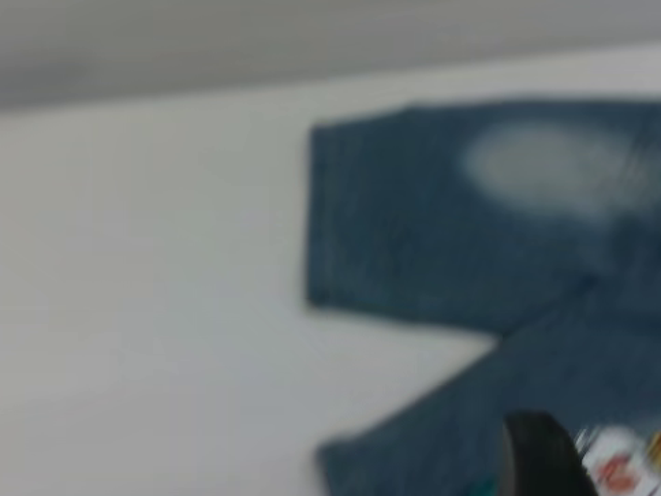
[request] Under 30 inches from the camera, the point at (546, 399)?
[reply] yes
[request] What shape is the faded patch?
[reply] Roughly oval
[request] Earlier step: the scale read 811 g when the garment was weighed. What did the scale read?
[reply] The scale read 811 g.
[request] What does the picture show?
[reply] A blurry view of blue denim-like fabric, apparently a pair of trousers or shorts with a faded patch, lying on a white surface, with a dark object and some colourful bits at the bottom right.
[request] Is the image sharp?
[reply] No, the image is blurry and out of focus.
